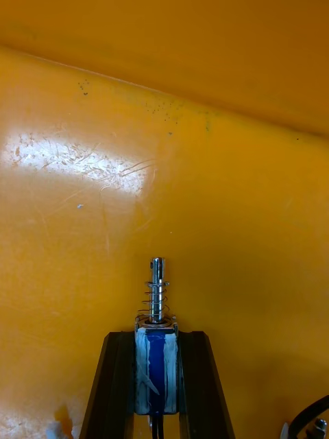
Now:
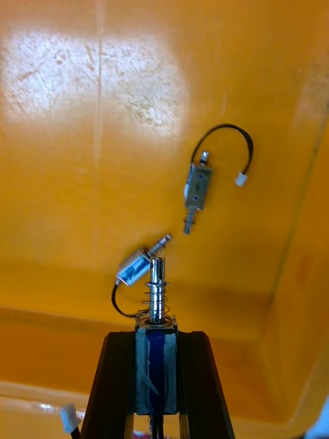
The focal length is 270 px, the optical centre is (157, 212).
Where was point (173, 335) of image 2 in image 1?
moved
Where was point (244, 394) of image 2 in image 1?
out of view
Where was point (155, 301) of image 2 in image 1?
moved
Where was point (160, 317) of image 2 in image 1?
moved
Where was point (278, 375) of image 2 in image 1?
out of view
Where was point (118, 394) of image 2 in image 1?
on the gripper
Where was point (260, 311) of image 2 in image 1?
out of view
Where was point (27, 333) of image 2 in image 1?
out of view
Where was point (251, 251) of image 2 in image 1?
out of view
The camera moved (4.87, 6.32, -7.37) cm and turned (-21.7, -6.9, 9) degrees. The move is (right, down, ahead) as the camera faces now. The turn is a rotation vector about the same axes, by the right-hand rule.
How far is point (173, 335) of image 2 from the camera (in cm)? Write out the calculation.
Same point in image 1: it moved, so can't triangulate
Depth by eye ≈ 9.2 cm
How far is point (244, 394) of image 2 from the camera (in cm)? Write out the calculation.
Same point in image 1: out of view, so can't triangulate
Depth by eye ≈ 19.9 cm
